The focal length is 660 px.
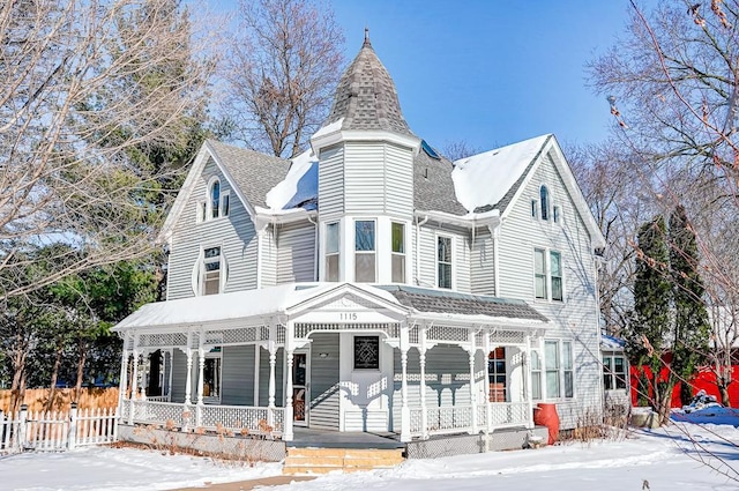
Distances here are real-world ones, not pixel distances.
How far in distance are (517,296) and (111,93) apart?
13.0 metres

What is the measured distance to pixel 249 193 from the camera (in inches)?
774

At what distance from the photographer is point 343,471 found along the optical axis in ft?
43.2

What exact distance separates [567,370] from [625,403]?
4989 mm

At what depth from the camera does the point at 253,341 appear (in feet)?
51.5

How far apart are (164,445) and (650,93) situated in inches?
606

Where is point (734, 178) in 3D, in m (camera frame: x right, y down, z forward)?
(1.82, -0.33, 3.28)

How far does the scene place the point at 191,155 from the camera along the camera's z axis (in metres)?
25.1

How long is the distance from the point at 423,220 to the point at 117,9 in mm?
10497

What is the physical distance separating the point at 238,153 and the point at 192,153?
4358mm

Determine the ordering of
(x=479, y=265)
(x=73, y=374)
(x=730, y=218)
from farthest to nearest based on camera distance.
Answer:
(x=73, y=374)
(x=479, y=265)
(x=730, y=218)

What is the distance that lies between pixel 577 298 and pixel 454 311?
25.5 ft

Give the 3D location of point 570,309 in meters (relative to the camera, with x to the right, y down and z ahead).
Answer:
(6.60, 2.08, 21.53)

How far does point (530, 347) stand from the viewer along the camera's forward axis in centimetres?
1803

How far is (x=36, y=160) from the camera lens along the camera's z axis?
947 cm

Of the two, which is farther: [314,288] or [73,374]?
[73,374]

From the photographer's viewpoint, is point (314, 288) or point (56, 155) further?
point (314, 288)

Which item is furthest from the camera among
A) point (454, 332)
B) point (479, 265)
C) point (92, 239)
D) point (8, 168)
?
point (479, 265)

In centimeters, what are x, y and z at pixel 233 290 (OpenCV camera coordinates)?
(-403, 134, 1955)

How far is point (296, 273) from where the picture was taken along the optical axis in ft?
61.0

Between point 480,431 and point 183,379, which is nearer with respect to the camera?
point 480,431

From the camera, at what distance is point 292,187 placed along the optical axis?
2047 centimetres

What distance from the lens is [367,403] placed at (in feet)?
53.1
